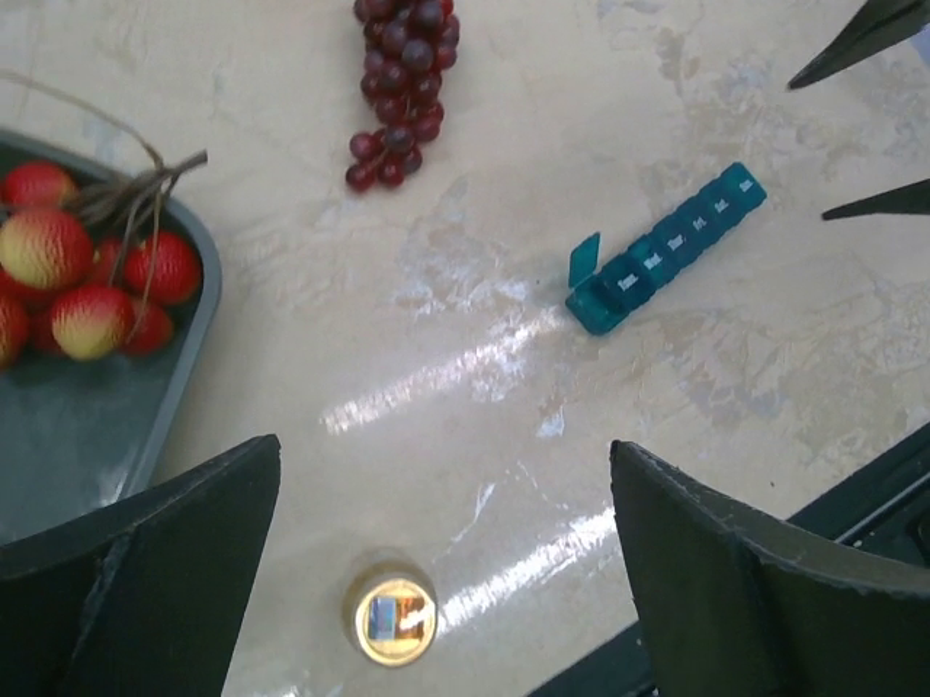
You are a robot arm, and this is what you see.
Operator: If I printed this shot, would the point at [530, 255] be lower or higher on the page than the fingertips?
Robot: higher
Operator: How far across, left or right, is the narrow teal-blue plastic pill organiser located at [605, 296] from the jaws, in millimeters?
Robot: 105 right
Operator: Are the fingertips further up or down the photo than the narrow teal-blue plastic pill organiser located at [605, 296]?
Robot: down
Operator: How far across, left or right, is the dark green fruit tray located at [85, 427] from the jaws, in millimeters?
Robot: 222 left
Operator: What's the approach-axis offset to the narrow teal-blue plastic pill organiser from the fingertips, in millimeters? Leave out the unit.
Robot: 224
